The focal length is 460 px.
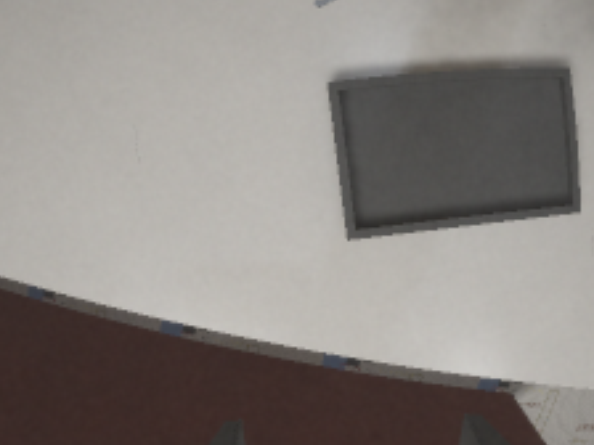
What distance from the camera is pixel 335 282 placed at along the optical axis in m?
0.336

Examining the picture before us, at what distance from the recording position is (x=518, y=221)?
1.045 feet

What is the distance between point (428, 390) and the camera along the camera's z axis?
38.57 inches

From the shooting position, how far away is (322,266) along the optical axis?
33.5cm

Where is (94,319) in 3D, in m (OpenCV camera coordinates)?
(-0.498, 0.228, 1.031)

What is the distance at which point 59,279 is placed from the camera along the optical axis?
353 millimetres

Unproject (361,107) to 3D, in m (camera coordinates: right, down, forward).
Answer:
(0.044, -0.081, 0.311)

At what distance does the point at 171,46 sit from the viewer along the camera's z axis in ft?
1.037

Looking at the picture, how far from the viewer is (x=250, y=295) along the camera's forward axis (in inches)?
13.48

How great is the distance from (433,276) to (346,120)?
13.2cm

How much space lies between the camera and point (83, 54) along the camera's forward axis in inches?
12.63

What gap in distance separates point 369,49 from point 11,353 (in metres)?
0.883
